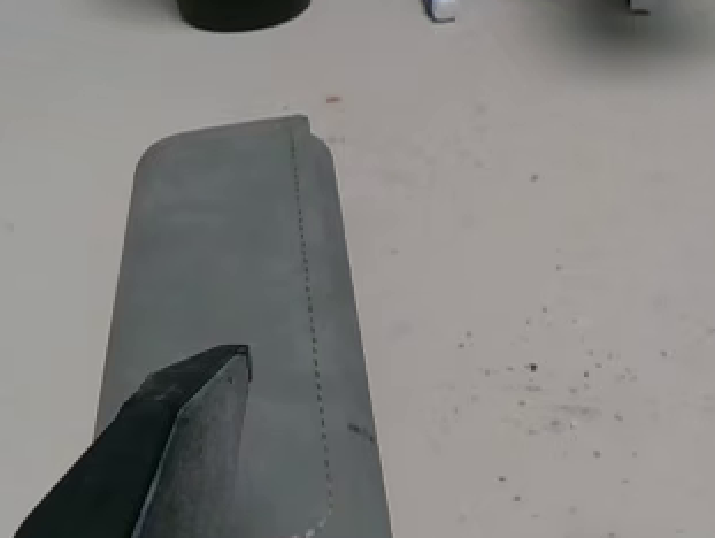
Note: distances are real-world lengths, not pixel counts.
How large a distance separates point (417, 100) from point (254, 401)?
17.3 centimetres

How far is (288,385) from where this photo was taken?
0.593 ft

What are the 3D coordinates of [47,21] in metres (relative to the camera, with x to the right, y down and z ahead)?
(-0.137, -0.109, 0.407)

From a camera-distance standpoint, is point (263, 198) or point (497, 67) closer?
point (263, 198)

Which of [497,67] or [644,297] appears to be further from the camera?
[497,67]

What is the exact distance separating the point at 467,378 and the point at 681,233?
0.272 ft

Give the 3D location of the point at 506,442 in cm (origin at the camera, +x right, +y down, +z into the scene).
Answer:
(3.3, 3.8, 19.6)

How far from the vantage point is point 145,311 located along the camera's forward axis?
203 millimetres

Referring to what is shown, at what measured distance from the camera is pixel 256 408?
177 mm

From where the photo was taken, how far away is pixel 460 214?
266 millimetres

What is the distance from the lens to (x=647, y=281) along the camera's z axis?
23.3 cm

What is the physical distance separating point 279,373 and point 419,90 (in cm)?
17.3

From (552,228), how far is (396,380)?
7.3 cm

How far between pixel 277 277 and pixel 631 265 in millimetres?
97

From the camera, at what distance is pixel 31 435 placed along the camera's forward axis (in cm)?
21.2

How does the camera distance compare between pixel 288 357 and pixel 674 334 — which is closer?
pixel 288 357

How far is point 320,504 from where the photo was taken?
0.16 metres

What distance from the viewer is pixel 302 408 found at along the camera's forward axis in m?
0.18

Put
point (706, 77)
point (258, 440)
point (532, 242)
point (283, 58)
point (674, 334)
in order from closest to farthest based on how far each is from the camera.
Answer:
point (258, 440)
point (674, 334)
point (532, 242)
point (706, 77)
point (283, 58)

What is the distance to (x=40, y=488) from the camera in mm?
199

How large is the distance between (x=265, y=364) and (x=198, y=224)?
0.06 meters

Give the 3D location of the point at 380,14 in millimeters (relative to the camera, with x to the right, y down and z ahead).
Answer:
(10, -108, 384)

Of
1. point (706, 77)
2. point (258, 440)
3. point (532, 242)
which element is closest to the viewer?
point (258, 440)
